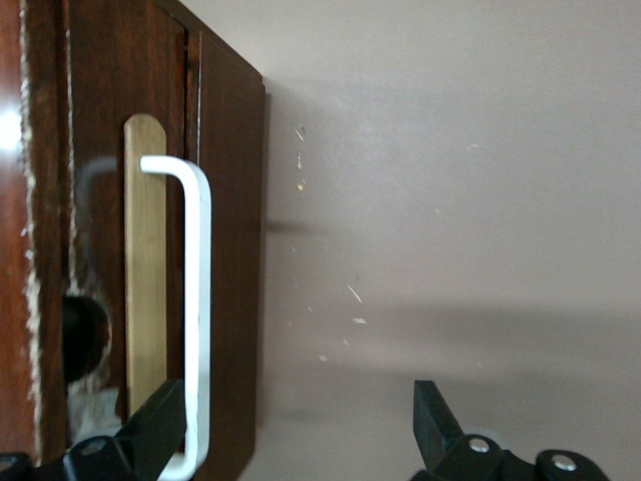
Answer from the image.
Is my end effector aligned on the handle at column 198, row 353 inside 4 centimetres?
No.
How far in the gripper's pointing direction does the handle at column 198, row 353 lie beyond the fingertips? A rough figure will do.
Roughly 1 inch ahead of the tips.
